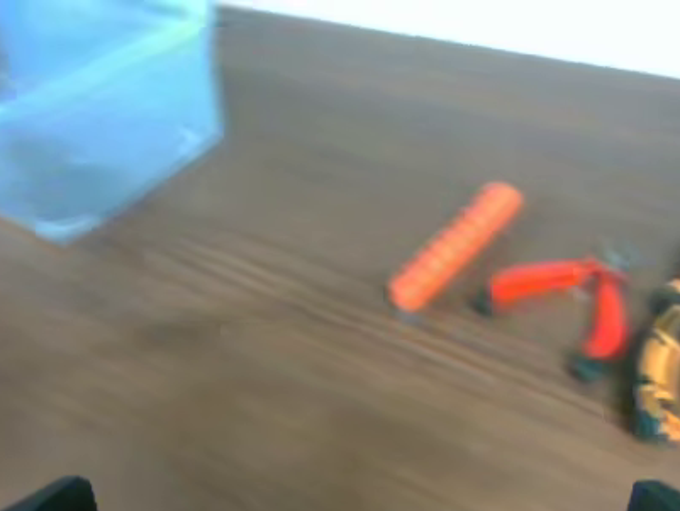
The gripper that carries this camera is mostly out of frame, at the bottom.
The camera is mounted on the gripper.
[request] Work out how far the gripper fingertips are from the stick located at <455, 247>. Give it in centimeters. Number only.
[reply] 24
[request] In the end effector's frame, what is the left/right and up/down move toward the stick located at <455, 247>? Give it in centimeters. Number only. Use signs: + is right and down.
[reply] 6, 3
